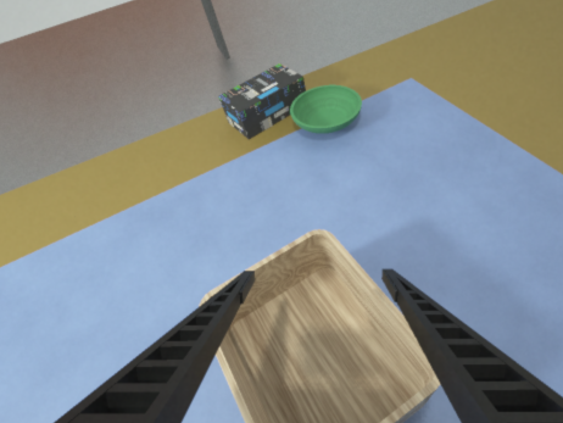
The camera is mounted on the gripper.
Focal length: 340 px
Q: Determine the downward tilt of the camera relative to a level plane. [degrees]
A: Approximately 49°.
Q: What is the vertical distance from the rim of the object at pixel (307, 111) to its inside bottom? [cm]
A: Approximately 2.0 cm.
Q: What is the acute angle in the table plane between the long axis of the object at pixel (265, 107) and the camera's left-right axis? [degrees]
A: Approximately 35°.
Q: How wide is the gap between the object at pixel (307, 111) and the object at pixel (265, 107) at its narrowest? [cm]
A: Approximately 0.7 cm.
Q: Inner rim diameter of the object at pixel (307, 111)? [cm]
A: Approximately 7.8 cm.
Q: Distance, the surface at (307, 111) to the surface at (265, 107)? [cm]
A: Approximately 5.4 cm.
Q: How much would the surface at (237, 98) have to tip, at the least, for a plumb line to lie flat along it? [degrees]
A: Approximately 90°.
